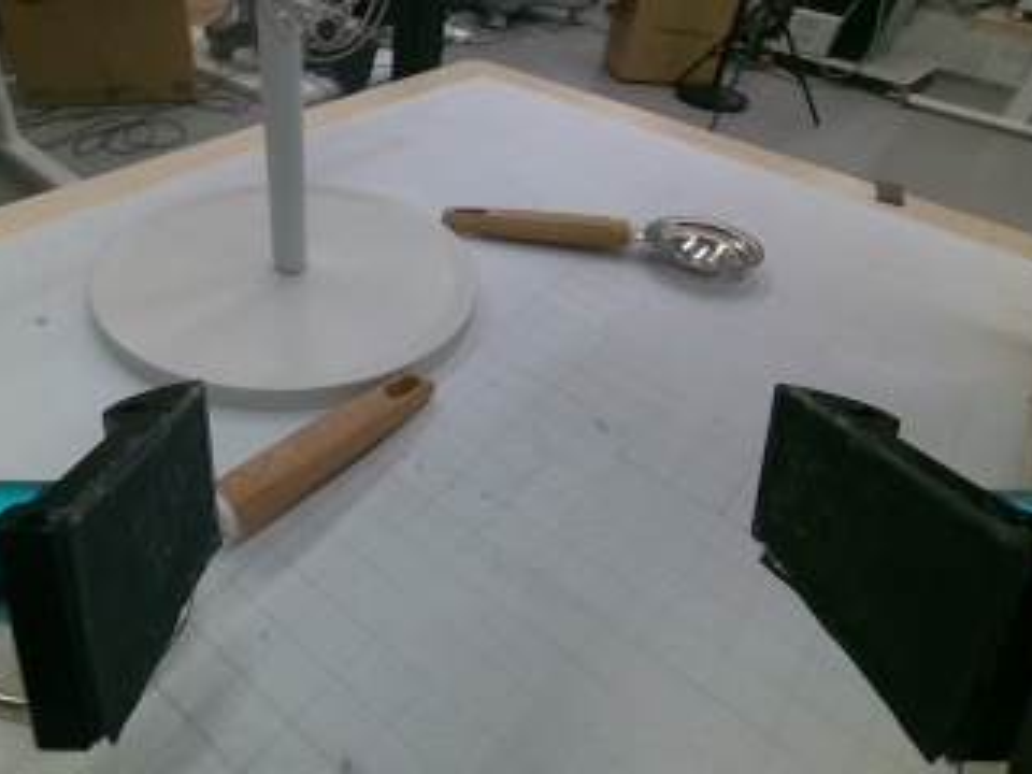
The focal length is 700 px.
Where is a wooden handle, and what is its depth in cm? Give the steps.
Position in the image: (298, 462)
Endpoints: (310, 423), (340, 468)
Span in pixels = sqrt((340 - 310)**2 + (468 - 423)**2) = 54 px
True span ~ 2.2 cm
Depth = focal length * true span / span in pixels = 700 * 2.2 / 54 = 28.5 cm
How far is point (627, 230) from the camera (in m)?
0.438
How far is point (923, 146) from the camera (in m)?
2.526
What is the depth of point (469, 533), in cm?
27.5
